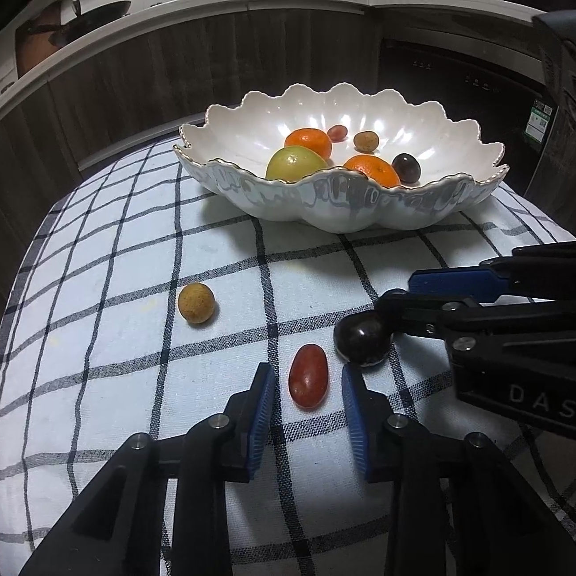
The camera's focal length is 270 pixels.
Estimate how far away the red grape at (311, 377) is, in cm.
12.2
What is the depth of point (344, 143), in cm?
27.6
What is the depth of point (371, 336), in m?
0.118
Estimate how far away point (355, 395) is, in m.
0.093
